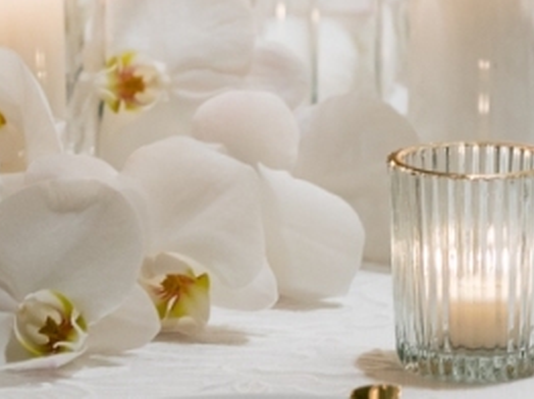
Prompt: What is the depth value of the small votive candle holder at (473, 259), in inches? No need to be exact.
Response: 44 inches

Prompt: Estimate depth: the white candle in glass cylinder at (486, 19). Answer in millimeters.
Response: 1243 millimeters

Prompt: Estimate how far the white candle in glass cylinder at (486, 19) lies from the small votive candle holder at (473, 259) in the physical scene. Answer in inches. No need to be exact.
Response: 6 inches

